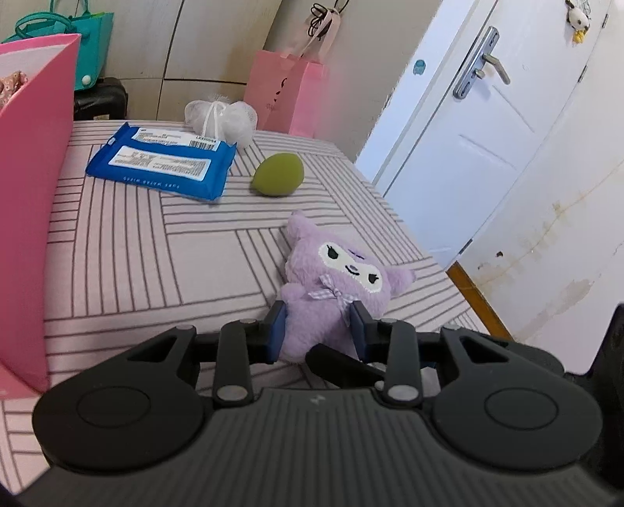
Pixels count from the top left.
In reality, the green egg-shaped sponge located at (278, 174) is 1.9 inches wide.
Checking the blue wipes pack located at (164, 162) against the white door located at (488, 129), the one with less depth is the blue wipes pack.
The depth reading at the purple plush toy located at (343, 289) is 6.7 inches.
